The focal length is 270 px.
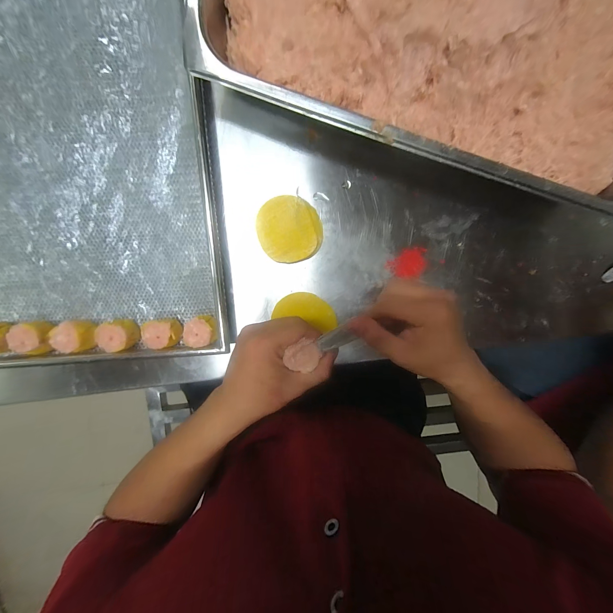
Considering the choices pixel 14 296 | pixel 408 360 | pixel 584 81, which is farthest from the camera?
pixel 14 296

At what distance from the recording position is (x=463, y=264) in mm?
361

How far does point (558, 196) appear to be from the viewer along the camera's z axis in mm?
287

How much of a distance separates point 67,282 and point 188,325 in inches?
6.52

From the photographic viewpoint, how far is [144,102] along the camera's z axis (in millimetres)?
301

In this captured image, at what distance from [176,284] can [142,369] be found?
0.123 meters

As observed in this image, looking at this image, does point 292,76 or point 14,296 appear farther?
point 14,296

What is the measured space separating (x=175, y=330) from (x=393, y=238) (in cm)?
29.8

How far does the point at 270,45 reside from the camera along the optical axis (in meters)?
0.262

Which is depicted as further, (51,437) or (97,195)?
(51,437)

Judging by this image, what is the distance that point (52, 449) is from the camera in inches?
55.97

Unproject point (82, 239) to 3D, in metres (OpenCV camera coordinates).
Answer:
(-0.272, -0.081, 0.325)

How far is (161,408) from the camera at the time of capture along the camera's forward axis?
0.574 m

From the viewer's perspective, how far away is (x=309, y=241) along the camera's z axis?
13.13 inches

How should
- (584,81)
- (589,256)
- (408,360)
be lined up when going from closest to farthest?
(408,360) → (584,81) → (589,256)

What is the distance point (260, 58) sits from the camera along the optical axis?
10.53 inches

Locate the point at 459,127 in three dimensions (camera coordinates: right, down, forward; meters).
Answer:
(0.181, -0.212, 0.317)

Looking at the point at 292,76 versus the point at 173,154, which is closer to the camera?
the point at 292,76

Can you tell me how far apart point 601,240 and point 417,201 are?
258mm

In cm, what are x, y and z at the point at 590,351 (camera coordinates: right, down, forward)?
(46.7, 7.5, 44.0)

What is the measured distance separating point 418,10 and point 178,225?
1.070 feet

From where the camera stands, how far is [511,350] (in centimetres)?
52.6

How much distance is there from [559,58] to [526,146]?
0.294 ft
